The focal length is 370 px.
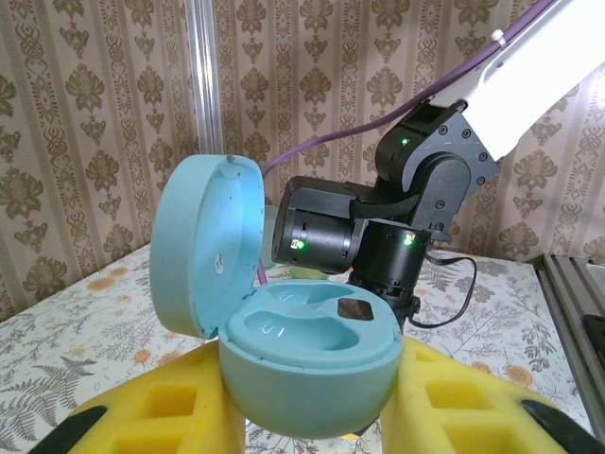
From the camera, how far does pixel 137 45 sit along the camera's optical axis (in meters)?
0.663

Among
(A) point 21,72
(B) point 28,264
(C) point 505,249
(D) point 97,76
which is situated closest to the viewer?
(A) point 21,72

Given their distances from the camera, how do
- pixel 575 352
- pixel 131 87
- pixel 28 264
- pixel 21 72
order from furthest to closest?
1. pixel 131 87
2. pixel 28 264
3. pixel 21 72
4. pixel 575 352

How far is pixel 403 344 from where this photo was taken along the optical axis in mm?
82

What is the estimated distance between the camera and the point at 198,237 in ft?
0.250

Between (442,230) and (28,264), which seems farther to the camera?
(28,264)

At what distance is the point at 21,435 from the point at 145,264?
0.339 meters

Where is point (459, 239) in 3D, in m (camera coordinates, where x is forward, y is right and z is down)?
(0.747, 0.314, 0.025)

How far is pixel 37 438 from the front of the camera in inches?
13.39

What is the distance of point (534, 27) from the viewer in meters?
0.248

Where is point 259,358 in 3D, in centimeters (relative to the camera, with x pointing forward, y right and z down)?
(6.9, -0.9, 2.5)

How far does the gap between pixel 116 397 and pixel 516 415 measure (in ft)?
0.230

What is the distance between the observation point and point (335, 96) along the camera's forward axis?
0.740 m

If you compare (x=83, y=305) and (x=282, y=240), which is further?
(x=83, y=305)

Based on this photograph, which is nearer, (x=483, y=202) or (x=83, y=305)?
(x=83, y=305)

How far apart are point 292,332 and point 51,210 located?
0.619 m

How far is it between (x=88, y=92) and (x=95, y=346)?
401 millimetres

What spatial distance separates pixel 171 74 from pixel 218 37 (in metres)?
0.135

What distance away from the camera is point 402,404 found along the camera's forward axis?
0.068 metres

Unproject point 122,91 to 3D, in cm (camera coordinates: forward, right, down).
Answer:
(65.0, -32.6, -24.2)

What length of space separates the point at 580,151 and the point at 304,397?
0.737 meters

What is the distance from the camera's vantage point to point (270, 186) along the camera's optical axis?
2.861ft

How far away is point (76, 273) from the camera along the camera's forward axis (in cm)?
61.3
